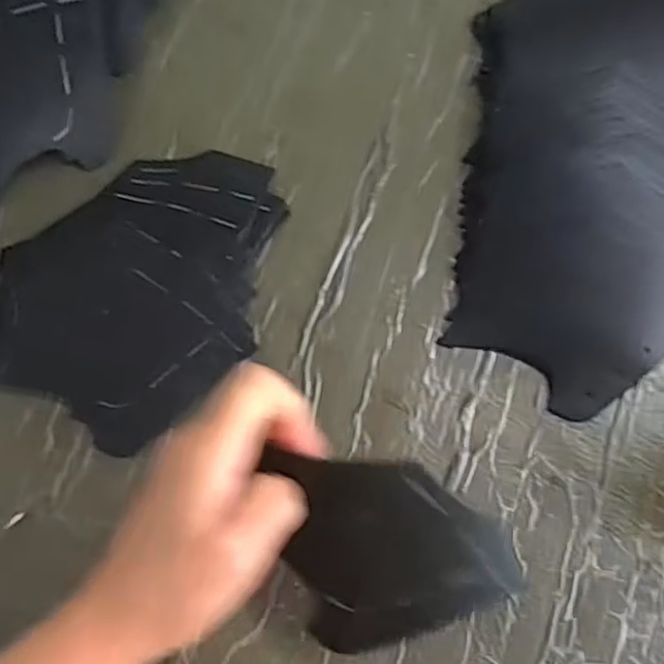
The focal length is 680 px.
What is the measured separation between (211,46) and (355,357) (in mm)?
236

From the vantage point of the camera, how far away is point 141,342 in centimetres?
38.0

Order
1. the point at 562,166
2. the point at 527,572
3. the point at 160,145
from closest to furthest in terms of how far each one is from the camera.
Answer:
1. the point at 527,572
2. the point at 562,166
3. the point at 160,145

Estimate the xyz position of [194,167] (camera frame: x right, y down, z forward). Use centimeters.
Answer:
(-8.5, -10.2, 43.4)

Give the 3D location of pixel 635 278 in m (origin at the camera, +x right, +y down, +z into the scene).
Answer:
(0.172, -0.030, 0.375)

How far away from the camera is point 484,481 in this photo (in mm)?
366

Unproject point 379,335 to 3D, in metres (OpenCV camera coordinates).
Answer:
(0.028, 0.002, 0.396)

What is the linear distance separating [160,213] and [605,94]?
27.7cm

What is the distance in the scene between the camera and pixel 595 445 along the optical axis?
1.204ft

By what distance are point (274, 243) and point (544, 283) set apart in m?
0.163

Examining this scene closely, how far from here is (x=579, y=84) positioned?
413 millimetres

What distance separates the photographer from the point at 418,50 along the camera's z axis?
454 mm

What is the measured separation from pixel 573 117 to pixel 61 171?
315 millimetres

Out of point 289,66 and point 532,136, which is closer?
point 532,136

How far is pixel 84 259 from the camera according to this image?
1.296 ft

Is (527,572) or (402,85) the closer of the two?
(527,572)

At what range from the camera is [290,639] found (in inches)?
13.65

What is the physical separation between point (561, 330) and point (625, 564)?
13.1cm

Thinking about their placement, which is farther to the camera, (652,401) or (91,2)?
(91,2)

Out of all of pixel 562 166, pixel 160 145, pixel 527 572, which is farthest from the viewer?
pixel 160 145

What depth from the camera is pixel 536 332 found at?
38.5cm

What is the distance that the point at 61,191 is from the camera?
43.9 centimetres

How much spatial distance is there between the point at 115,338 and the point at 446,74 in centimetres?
26.7
